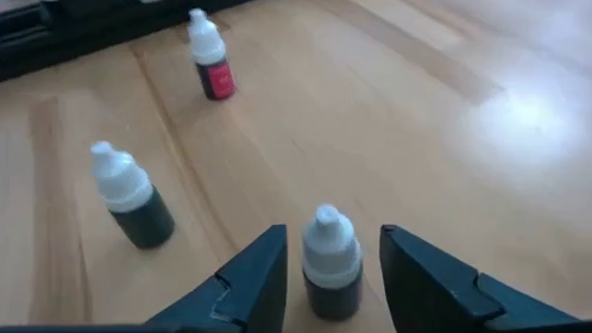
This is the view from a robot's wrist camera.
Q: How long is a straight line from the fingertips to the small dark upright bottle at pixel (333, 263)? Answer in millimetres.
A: 5 millimetres.
